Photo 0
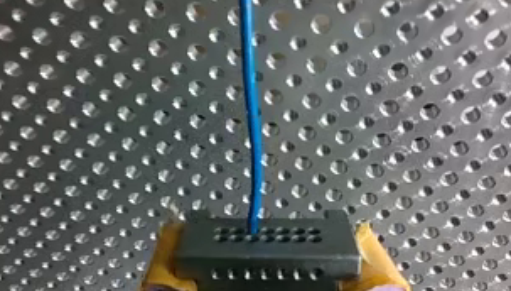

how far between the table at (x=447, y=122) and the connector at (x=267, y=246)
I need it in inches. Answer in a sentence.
The real-world distance between the table at (x=447, y=122) and the connector at (x=267, y=246) is approximately 7.1 inches.
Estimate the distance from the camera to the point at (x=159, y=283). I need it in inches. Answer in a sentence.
The depth of the point at (x=159, y=283) is 4.4 inches.
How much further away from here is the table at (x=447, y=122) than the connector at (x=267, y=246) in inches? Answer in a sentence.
With the connector at (x=267, y=246) set to zero depth, the table at (x=447, y=122) sits at 5.8 inches.
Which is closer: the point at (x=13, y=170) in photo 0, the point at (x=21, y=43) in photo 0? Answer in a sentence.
Comparing how far the point at (x=13, y=170) in photo 0 and the point at (x=21, y=43) in photo 0 are from the camera, the nearer is the point at (x=21, y=43) in photo 0.
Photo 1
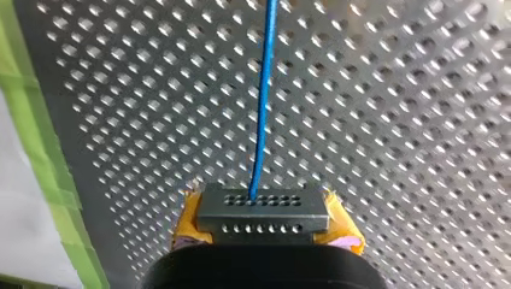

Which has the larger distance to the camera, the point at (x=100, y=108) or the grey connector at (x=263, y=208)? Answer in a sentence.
Comparing the point at (x=100, y=108) with the grey connector at (x=263, y=208), the object at greater depth is the point at (x=100, y=108).
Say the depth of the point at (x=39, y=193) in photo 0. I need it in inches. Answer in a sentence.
Along the camera's viewing axis, the point at (x=39, y=193) in photo 0 is 12.6 inches out.
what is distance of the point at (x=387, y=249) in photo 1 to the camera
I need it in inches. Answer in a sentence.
From the lens, the point at (x=387, y=249) in photo 1 is about 12.6 inches away.
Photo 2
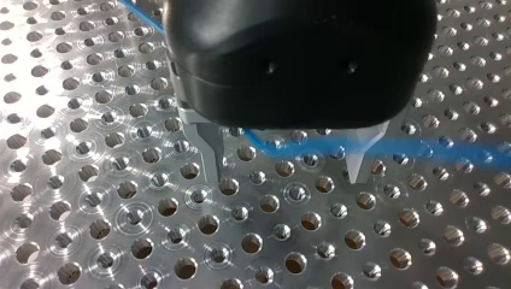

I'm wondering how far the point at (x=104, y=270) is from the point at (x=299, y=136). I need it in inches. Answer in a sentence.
A straight line from the point at (x=299, y=136) to the point at (x=104, y=270) would be 4.2 inches long.
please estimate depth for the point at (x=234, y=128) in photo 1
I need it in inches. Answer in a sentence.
The range from the camera to the point at (x=234, y=128) in photo 1 is 10.8 inches.
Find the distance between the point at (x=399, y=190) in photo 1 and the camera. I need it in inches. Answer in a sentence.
Relative to the camera, the point at (x=399, y=190) in photo 1 sits at a depth of 10.9 inches.
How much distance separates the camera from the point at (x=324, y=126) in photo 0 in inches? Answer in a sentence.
From where the picture was taken, the point at (x=324, y=126) in photo 0 is about 10.7 inches away.
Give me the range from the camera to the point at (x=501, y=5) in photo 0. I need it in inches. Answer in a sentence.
The point at (x=501, y=5) in photo 0 lies at roughly 9.0 inches from the camera.
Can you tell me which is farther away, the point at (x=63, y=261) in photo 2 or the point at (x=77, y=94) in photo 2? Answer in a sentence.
Comparing the point at (x=63, y=261) in photo 2 with the point at (x=77, y=94) in photo 2, the object at greater depth is the point at (x=77, y=94) in photo 2.
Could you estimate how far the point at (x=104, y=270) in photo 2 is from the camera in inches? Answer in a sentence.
The distance between the lens and the point at (x=104, y=270) in photo 2 is 5.8 inches.
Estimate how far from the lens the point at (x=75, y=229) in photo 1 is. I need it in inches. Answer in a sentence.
The distance between the lens and the point at (x=75, y=229) in photo 1 is 16.1 inches.
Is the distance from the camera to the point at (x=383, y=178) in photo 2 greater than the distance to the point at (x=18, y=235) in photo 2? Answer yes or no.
Yes.
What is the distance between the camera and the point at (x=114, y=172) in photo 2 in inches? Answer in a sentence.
The range from the camera to the point at (x=114, y=172) in photo 2 is 6.7 inches.
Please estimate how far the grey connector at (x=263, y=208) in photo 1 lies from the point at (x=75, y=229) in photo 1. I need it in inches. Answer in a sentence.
The actual distance between the grey connector at (x=263, y=208) in photo 1 and the point at (x=75, y=229) in photo 1 is close to 14.4 inches.
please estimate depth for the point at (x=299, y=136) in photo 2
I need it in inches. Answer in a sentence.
Looking through the camera, the point at (x=299, y=136) in photo 2 is about 7.3 inches away.
